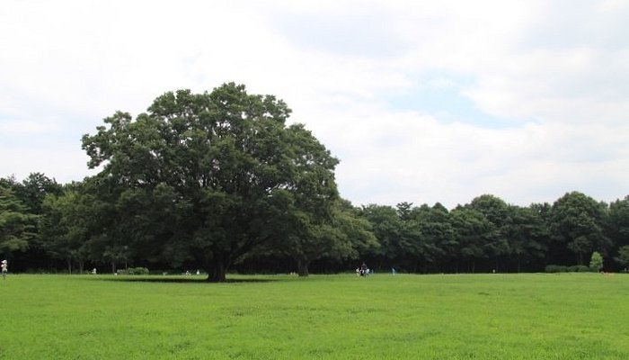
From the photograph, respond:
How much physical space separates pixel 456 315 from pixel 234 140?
29.0 metres

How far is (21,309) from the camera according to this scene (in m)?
18.8

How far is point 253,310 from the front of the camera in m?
18.4

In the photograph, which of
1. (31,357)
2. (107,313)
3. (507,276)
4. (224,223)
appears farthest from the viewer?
(507,276)

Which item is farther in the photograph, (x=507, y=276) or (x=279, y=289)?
(x=507, y=276)

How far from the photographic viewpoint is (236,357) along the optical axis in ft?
35.8

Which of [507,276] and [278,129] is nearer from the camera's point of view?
[278,129]

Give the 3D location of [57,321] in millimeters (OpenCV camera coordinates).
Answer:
(-6797, 3750, 15602)

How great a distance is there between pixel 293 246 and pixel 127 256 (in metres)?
12.8

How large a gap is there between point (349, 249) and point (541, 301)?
4012cm

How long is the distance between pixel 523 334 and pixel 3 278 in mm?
41828

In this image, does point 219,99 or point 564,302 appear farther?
point 219,99

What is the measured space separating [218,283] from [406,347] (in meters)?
30.5

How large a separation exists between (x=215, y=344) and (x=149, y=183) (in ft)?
109

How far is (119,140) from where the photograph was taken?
42.4 m

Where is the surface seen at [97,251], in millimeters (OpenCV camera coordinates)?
(-16780, 5524, 45531)

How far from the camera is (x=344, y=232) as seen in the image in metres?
59.0

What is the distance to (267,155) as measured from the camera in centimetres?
4453

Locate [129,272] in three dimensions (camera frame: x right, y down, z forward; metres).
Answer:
(-25.05, 12.49, 79.88)

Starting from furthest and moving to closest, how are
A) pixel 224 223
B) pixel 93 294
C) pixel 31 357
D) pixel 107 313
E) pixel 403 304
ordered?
1. pixel 224 223
2. pixel 93 294
3. pixel 403 304
4. pixel 107 313
5. pixel 31 357

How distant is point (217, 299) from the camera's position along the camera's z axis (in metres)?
23.1

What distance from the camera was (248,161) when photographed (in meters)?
41.8

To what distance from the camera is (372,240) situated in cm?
6769
